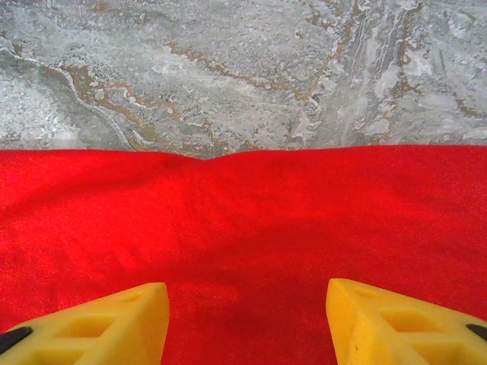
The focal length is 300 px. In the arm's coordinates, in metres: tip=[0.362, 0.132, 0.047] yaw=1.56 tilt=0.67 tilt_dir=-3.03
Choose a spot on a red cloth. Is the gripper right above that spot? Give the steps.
Red cloth: pixel (246, 233)
Going straight down, the gripper lands at: (253, 285)
Offset right in the picture ≈ -0.002 m
Offset up in the picture ≈ 0.021 m
Picture right, in the arm's axes = (cos(yaw), sin(yaw)) = (cos(1.56), sin(1.56)) = (0.011, 1.000)
Picture up, in the arm's axes = (-sin(yaw), cos(yaw)) = (-1.000, 0.011)
Move = offset right × picture right + offset up × picture up = -0.002 × (0.011, 1.000) + 0.021 × (-1.000, 0.011) = (-0.021, -0.002) m
Goal = tip + move = (0.362, 0.132) + (-0.021, -0.002) = (0.341, 0.130) m
Length of the move = √((-0.021)² + (-0.002)²) = 0.021 m
Lined up (within 0.02 m)? 0.021 ≥ 0.02, so no
